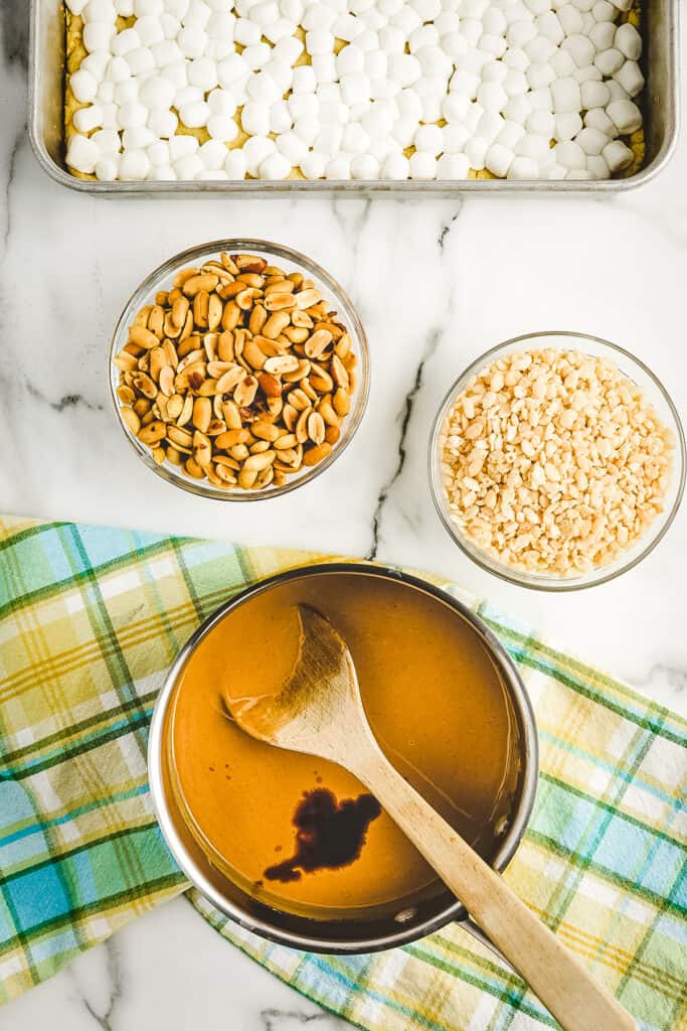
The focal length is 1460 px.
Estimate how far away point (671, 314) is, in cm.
79.9
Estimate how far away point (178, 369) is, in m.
0.744
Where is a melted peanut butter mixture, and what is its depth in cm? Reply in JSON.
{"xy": [402, 715], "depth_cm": 73.2}
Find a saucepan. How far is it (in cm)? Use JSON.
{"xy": [352, 920], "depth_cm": 72.5}
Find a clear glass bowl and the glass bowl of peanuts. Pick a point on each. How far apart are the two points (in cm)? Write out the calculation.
Clear glass bowl: pixel (290, 266), depth ~ 79.1 cm
Glass bowl of peanuts: pixel (239, 370), depth ~ 74.0 cm
Gap in the image plane ~ 6.5 cm
Depth gap = 79.1 - 74.0 = 5.1 cm
Straight-line distance = sqrt(gap in the image plane**2 + depth gap**2) = sqrt(6.5**2 + 5.1**2) = 8.3 cm
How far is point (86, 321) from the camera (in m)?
0.807
